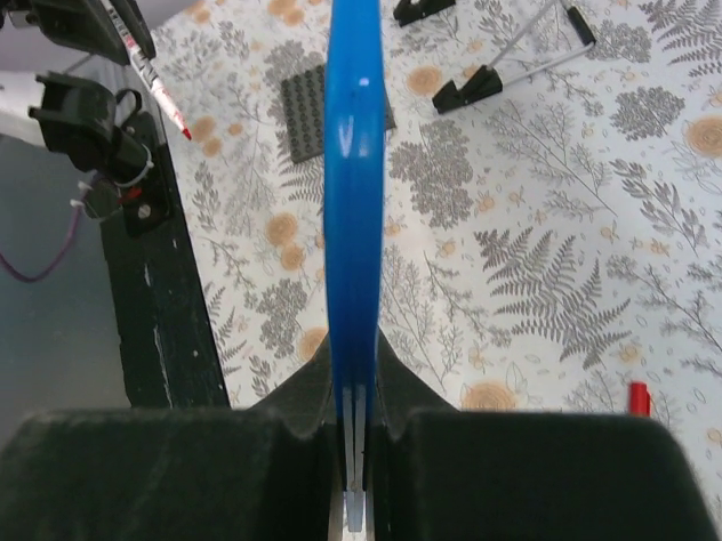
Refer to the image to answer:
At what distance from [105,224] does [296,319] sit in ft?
1.10

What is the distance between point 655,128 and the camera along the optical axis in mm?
415

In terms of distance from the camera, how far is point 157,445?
33mm

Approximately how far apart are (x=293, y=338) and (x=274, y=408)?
0.39m

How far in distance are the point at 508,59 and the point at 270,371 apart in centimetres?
42.1

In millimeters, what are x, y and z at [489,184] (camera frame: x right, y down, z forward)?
(128, -86, 449)

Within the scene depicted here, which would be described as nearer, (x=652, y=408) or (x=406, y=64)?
(x=652, y=408)

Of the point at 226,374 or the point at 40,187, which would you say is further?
the point at 40,187

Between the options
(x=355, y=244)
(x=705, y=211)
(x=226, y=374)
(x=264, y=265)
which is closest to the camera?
(x=355, y=244)

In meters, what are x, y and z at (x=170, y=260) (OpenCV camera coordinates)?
(-0.233, -0.012, 0.548)

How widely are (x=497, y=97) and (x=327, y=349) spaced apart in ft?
1.46

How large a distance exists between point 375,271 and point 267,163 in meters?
0.51

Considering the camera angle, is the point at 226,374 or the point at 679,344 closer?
the point at 679,344

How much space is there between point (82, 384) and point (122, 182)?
26.0 centimetres

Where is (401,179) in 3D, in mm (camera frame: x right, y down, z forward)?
(43, -97, 482)

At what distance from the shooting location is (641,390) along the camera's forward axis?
342 mm

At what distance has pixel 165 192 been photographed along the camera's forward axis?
586 millimetres

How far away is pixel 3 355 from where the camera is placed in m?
0.59

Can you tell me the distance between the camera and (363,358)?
0.07 meters

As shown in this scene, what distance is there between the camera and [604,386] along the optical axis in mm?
358

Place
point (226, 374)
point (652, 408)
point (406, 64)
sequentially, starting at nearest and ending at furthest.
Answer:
point (652, 408) → point (226, 374) → point (406, 64)

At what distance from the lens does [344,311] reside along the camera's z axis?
2.70 inches

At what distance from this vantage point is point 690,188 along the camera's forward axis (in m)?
0.39
